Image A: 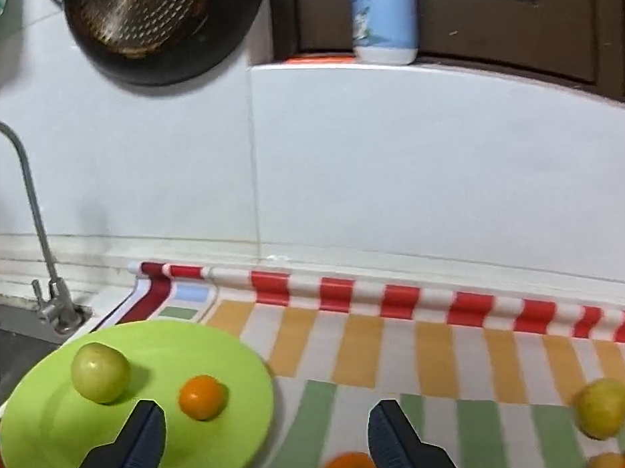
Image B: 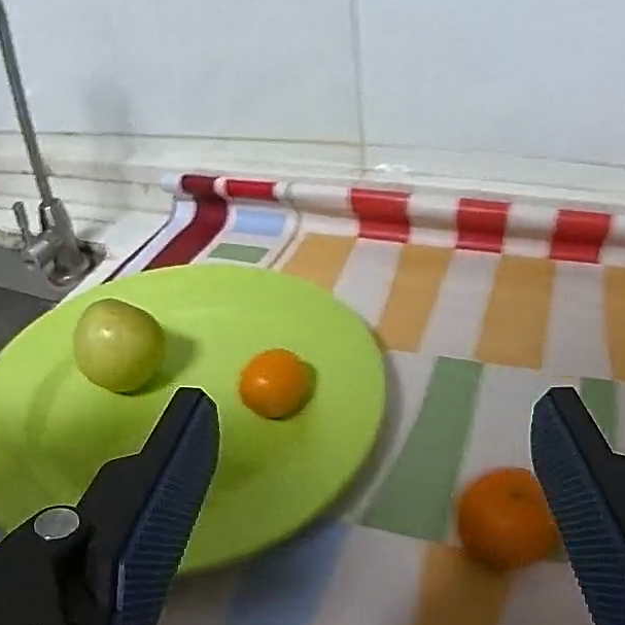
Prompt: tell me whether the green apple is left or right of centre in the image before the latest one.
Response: Left.

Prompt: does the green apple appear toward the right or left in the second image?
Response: Left.

